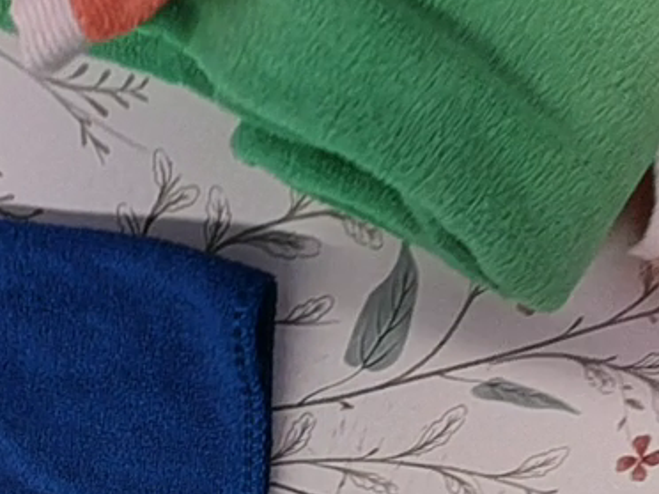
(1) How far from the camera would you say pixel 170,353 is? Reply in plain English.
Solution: Pixel 170,353 appears at a camera distance of 146 millimetres.
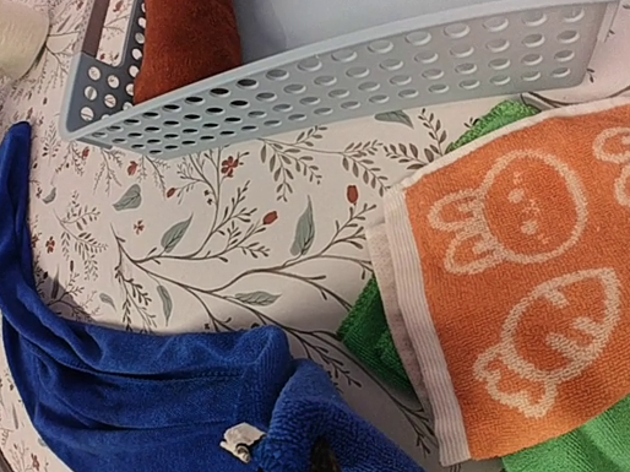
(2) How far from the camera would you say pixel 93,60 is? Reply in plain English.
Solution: Pixel 93,60 appears at a camera distance of 226 millimetres.
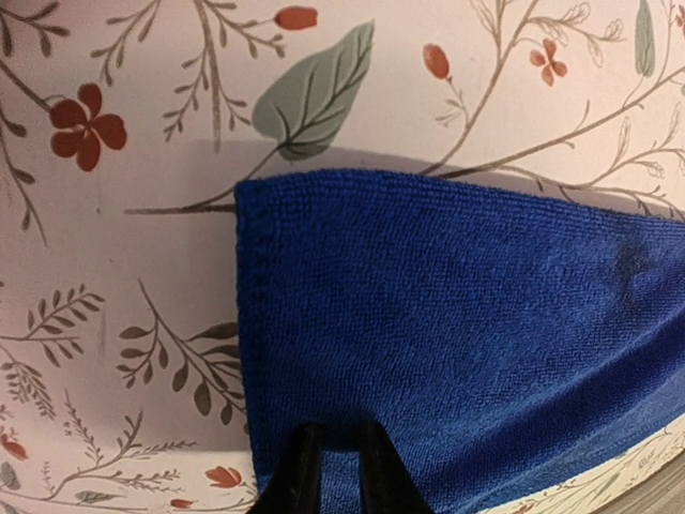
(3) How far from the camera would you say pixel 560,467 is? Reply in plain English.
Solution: Pixel 560,467 appears at a camera distance of 131 millimetres.
